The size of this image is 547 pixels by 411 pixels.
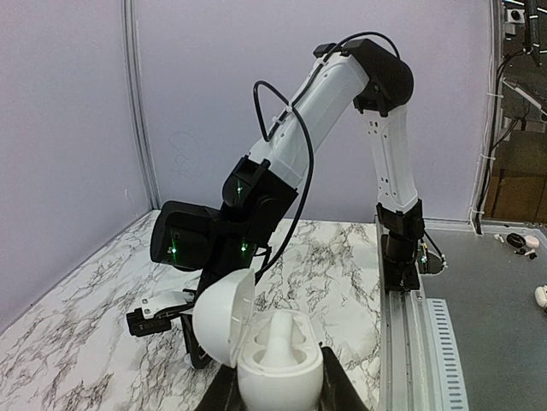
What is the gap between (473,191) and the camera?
659mm

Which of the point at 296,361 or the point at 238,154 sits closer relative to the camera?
the point at 296,361

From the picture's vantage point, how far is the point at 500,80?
1.654 ft

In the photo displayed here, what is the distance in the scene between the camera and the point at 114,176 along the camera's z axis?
2.533 feet

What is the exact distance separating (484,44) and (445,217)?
478 millimetres

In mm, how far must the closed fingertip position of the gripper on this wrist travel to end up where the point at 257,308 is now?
406

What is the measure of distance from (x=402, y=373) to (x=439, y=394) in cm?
6.3

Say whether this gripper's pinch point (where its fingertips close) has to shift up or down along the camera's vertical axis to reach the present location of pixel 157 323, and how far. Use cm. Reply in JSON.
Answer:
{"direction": "down", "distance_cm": 7.8}

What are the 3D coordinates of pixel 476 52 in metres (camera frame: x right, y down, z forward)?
(0.483, -0.386, 0.517)

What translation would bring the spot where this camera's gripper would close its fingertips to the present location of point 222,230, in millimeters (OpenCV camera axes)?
(-59, -33, 204)

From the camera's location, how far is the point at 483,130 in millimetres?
591

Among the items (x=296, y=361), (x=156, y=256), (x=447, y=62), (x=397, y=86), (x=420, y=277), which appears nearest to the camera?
(x=296, y=361)

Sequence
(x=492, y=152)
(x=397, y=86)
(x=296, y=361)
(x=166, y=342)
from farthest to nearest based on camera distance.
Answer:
(x=492, y=152) → (x=166, y=342) → (x=397, y=86) → (x=296, y=361)

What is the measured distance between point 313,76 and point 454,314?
1.451ft

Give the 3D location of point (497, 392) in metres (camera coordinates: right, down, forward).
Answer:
(0.306, 0.253, 0.266)

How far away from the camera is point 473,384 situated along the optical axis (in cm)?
29.0

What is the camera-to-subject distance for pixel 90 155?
672 mm

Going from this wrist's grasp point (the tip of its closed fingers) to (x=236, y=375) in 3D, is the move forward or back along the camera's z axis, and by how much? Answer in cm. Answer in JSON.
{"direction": "back", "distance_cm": 1.7}

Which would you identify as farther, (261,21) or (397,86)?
(261,21)

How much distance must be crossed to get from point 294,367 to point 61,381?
0.488 m

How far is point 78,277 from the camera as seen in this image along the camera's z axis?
1.861 feet

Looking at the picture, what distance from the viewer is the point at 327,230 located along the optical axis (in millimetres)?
712

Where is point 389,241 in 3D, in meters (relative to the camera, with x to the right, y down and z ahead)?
(0.219, 0.059, 0.541)

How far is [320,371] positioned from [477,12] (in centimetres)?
81.1

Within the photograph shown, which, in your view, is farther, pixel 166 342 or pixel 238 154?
pixel 238 154

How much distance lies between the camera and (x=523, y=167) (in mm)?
1883

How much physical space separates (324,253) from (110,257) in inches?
21.01
